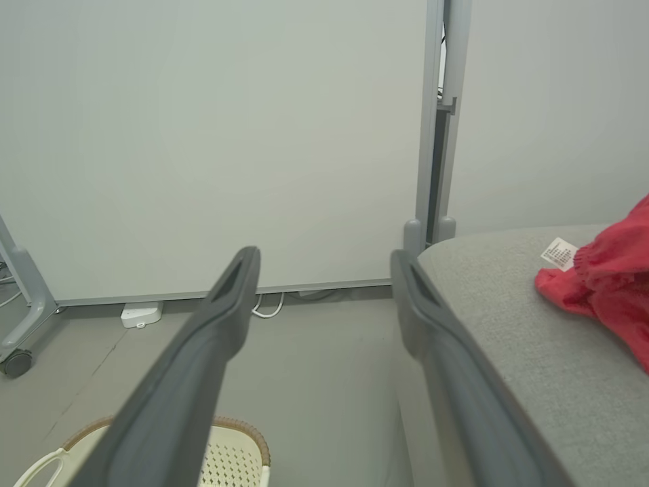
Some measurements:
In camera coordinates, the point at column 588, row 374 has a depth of 9.5 in.
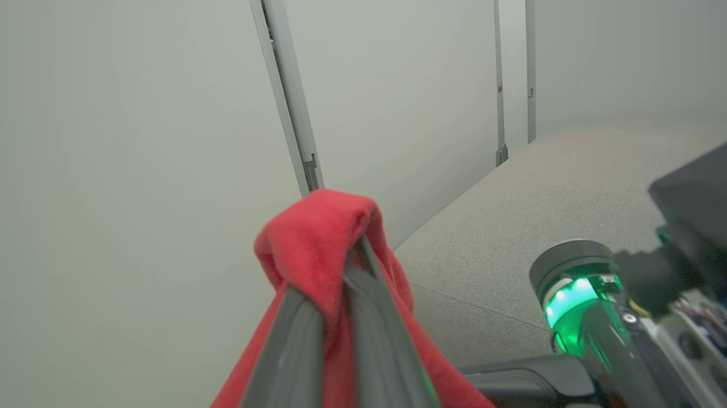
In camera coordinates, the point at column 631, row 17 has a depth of 42.7 in.
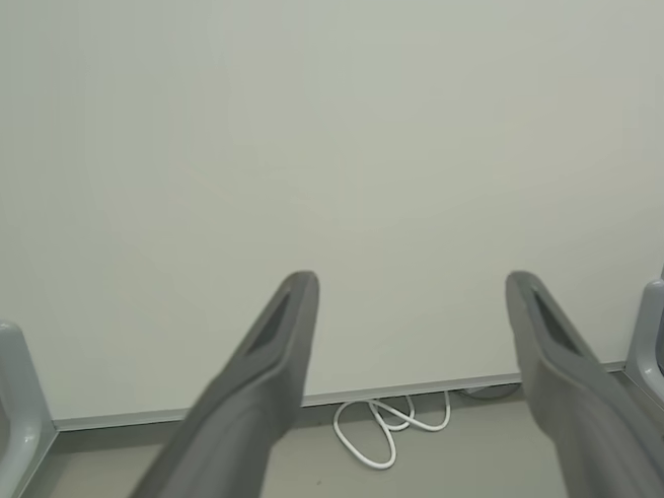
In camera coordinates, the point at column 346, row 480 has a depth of 28.4 in.
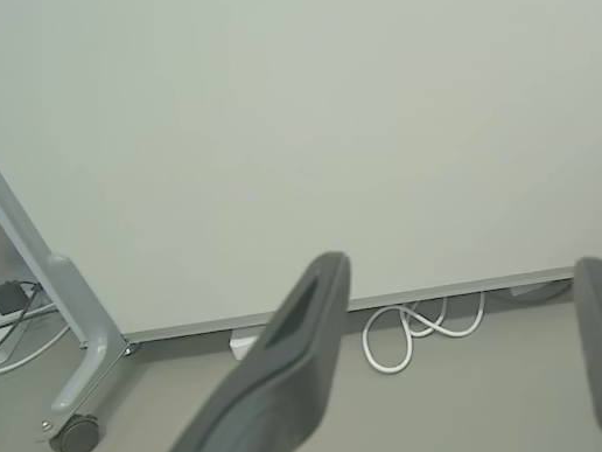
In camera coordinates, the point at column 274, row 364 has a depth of 3.3 in.
